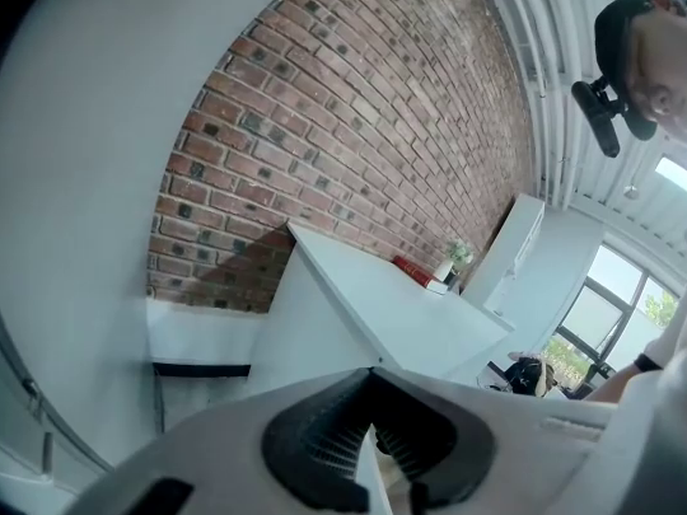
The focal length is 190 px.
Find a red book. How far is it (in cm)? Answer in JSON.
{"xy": [423, 276], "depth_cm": 84.4}
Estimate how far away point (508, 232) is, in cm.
154.0
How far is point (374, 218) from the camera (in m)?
0.804
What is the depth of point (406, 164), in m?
0.748
